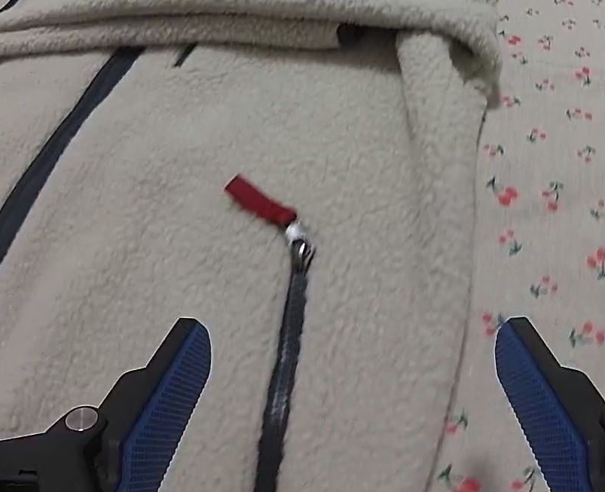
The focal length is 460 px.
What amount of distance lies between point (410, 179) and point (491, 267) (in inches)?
2.18

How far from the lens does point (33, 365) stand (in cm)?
18.5

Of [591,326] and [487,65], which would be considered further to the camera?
[487,65]

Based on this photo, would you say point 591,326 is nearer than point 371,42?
Yes

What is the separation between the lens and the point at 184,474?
0.510 ft

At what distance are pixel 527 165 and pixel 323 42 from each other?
139 millimetres

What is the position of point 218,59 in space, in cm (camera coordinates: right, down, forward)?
(-5.5, -11.5, 27.1)

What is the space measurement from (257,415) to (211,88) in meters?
0.18

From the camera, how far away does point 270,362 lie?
176mm

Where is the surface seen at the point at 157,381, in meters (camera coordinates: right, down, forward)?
(-0.030, 0.028, 0.089)

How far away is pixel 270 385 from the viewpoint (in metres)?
0.17

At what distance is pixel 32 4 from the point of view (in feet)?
1.06

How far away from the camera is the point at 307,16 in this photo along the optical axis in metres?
0.25

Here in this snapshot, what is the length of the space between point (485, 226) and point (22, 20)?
1.340ft

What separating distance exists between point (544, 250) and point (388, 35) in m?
0.16

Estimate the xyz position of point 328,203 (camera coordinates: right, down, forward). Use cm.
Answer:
(1.1, -1.9, 20.6)

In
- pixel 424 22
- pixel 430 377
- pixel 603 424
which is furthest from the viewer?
pixel 424 22

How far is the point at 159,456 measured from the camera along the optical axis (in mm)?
83

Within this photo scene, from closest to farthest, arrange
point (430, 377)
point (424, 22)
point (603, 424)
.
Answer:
1. point (603, 424)
2. point (430, 377)
3. point (424, 22)

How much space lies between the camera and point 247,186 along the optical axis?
21.8 cm

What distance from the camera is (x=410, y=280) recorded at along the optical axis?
189 mm

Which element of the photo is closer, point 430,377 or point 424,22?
point 430,377

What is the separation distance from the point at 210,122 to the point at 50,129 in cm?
12.1
